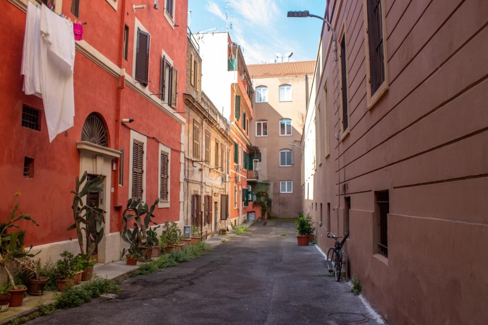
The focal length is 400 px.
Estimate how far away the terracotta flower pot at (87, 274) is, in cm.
751.2
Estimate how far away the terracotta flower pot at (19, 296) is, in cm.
565.2
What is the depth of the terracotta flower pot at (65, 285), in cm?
671.9
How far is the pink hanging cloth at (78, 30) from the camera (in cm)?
790.2
